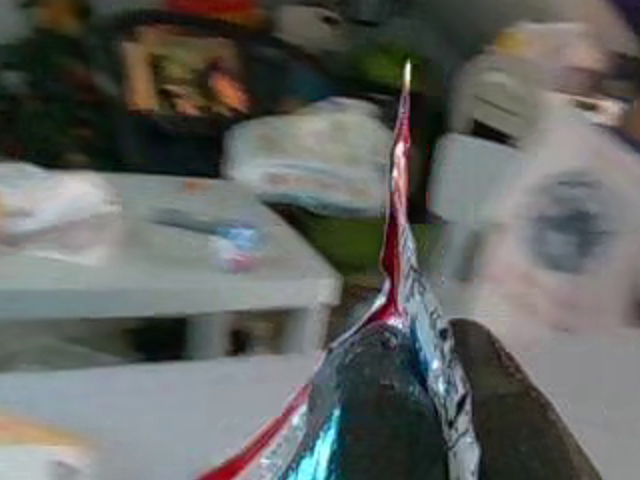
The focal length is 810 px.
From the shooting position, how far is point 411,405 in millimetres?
69

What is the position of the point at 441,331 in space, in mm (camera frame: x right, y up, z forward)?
(12, -9, 82)

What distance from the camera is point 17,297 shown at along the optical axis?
1.06 metres

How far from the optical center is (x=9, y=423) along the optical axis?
11.36 inches

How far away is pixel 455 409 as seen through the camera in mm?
72

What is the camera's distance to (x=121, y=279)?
1149 millimetres

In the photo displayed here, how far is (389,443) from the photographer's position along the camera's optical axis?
65 mm

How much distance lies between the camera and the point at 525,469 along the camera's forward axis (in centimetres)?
6.5

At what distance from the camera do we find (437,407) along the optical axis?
0.236 feet

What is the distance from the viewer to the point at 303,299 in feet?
4.12
